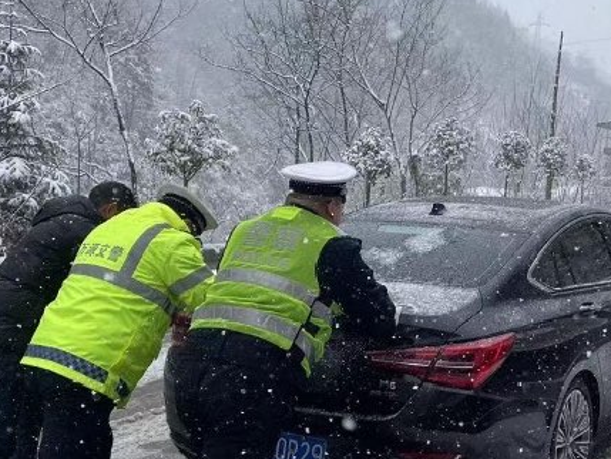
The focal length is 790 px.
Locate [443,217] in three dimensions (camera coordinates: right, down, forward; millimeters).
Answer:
(825, -74, 4691)

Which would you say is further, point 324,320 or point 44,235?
point 44,235

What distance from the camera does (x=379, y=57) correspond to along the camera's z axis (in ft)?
87.1

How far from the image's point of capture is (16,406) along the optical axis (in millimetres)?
3775

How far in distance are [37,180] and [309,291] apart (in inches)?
571

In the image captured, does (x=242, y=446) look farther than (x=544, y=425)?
No

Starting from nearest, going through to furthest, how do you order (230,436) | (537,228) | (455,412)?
(230,436), (455,412), (537,228)

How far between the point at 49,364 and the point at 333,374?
1143 mm

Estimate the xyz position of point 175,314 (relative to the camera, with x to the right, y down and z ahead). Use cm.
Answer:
(-52, 35, 332)

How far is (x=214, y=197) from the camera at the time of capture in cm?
6322

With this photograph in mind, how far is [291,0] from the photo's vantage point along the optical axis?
24594 millimetres

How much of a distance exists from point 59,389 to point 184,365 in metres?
0.53

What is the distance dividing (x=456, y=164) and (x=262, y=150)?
162 ft

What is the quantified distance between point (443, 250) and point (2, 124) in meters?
13.9

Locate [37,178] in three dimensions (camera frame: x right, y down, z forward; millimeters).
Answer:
(-5148, -948, 16479)

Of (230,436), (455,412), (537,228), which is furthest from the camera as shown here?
(537,228)

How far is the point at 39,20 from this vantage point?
1646 cm

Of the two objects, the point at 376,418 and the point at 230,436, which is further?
the point at 376,418

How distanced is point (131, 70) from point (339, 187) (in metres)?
71.2

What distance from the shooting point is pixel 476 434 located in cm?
339

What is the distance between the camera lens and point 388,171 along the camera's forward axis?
22840mm

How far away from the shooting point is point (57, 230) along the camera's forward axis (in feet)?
12.3

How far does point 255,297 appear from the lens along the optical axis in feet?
9.59
